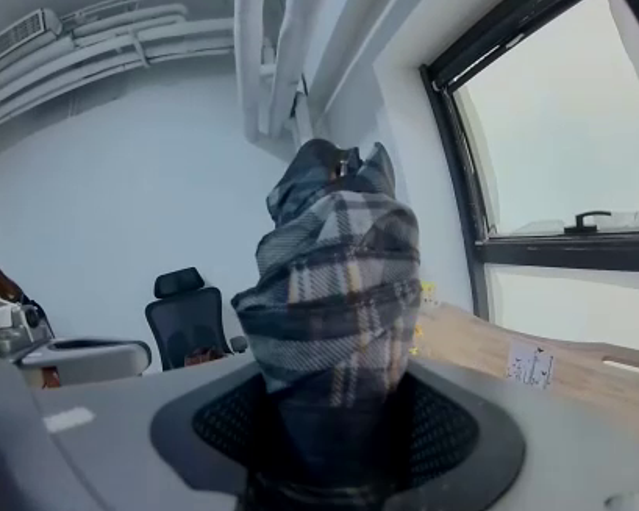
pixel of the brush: not found
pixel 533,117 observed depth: 21.2 inches
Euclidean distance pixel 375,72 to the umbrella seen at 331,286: 43.2 inches
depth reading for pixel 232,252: 69.8 inches
